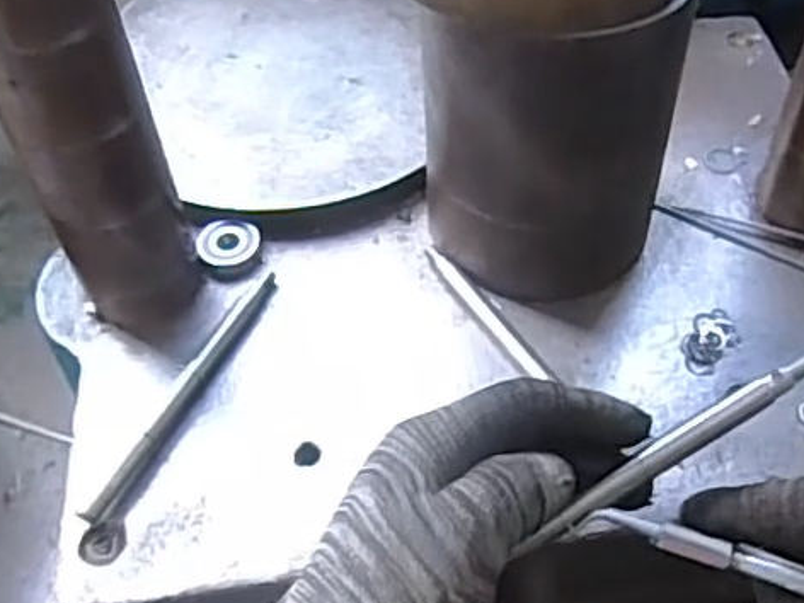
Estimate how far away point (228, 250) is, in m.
0.557
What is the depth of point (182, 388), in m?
0.505
